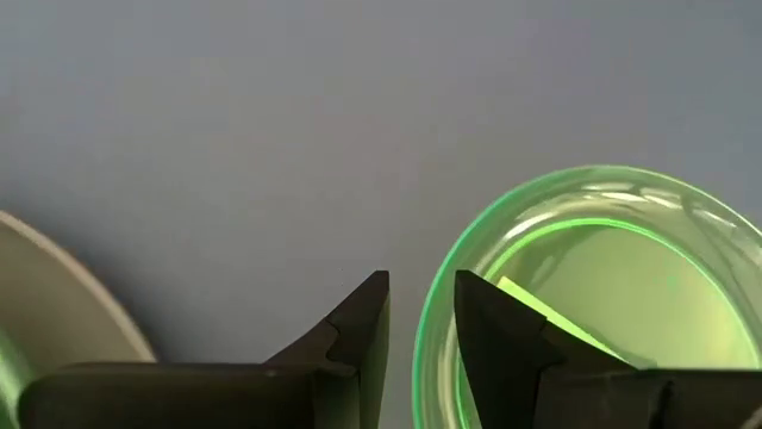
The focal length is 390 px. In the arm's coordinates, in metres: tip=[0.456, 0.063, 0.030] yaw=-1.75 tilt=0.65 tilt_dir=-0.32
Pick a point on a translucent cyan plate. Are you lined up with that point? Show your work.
Translucent cyan plate: pixel (607, 243)
Going straight down, the gripper lands at: (401, 298)
Offset right in the picture ≈ 0.083 m
Offset up in the picture ≈ 0.021 m
Picture right, in the arm's axes = (cos(yaw), sin(yaw)) = (cos(-1.75), sin(-1.75)) = (-0.178, -0.984)
Picture up, in the arm's axes = (-sin(yaw), cos(yaw)) = (0.984, -0.178)
Move = offset right · picture right + offset up · picture up = 0.083 · (-0.178, -0.984) + 0.021 · (0.984, -0.178) = (0.006, -0.085) m
Goal = tip + move = (0.456, 0.063) + (0.006, -0.085) = (0.462, -0.022) m
Length of the move = √(0.006² + (-0.085)²) = 0.085 m
Lined up (within 0.02 m)? 0.085 ≥ 0.02, so no
